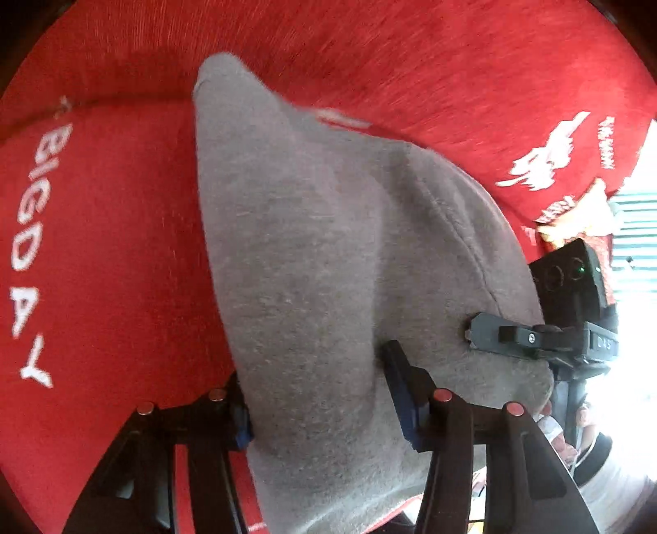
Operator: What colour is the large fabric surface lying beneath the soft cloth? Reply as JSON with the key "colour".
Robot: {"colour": "red"}
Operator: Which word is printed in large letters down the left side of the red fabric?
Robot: BIGDAY
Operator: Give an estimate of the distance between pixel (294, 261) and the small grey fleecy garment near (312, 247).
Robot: roughly 10 mm
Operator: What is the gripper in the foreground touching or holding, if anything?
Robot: It is at the edge of a piece of soft grey fabric.
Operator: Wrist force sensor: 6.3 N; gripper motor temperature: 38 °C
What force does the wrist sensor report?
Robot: 6.3 N
